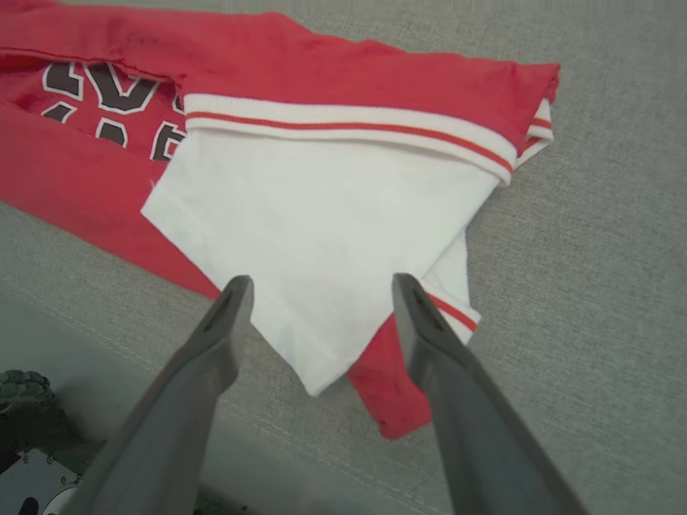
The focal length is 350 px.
### Between the surface at (6, 167) and the surface at (459, 202), which is nearer the lens? Return JSON.
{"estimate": "surface at (459, 202)"}

### Between the surface at (507, 143) and the surface at (154, 58), which is nearer the lens? Return JSON.
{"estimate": "surface at (507, 143)"}

### Find the distance between the surface at (262, 105) and the camera. Give it in centimetres. Return JSON.
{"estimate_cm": 16.3}

### Camera-to-surface at (610, 164) range (centimetres)? Return JSON.
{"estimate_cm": 17.8}

### Tell me the distance from the camera to the surface at (305, 294). Give it in centimetres. Return JSON.
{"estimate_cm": 15.6}

### Based on this photo, what's the distance between the surface at (507, 143) and the surface at (262, 105) (centimetres)? Return JSON.
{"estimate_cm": 11.0}

### Estimate the distance that separates the surface at (6, 167) and the surface at (610, 164). Give it in centimetres. Return JSON.
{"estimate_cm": 33.8}

